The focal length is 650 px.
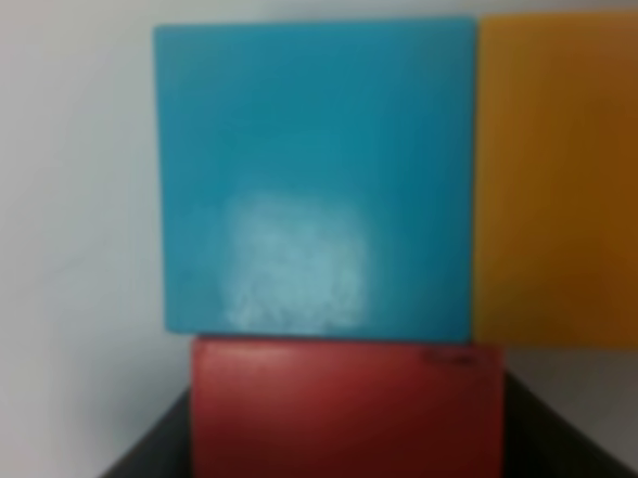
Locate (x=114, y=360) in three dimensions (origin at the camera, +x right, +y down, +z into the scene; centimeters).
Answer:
(-3.9, 2.3, 12.6)

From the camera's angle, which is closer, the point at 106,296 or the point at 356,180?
the point at 356,180

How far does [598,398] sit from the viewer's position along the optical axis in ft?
0.38

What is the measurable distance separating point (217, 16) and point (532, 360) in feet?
0.27

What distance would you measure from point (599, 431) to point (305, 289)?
0.06m

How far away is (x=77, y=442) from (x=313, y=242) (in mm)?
54

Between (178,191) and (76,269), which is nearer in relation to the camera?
(178,191)

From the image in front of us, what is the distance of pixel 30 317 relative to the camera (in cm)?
13.0

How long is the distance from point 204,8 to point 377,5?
0.03m

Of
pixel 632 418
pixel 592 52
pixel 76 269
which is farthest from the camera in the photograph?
pixel 76 269

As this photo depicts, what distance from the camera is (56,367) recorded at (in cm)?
13.0

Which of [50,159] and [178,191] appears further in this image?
[50,159]

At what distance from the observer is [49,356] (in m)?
0.13

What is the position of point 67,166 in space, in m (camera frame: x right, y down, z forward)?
(-0.047, -0.014, 0.123)

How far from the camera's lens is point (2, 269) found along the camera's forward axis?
130mm

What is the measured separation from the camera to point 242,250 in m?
0.09

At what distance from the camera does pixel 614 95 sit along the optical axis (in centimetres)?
8.3

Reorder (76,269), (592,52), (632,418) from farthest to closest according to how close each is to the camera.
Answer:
(76,269) > (632,418) > (592,52)

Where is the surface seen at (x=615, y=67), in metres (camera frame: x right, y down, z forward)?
(0.037, -0.022, 0.083)

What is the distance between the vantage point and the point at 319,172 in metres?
0.09

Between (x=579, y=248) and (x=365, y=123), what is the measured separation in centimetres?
3.3

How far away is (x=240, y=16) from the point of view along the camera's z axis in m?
0.11
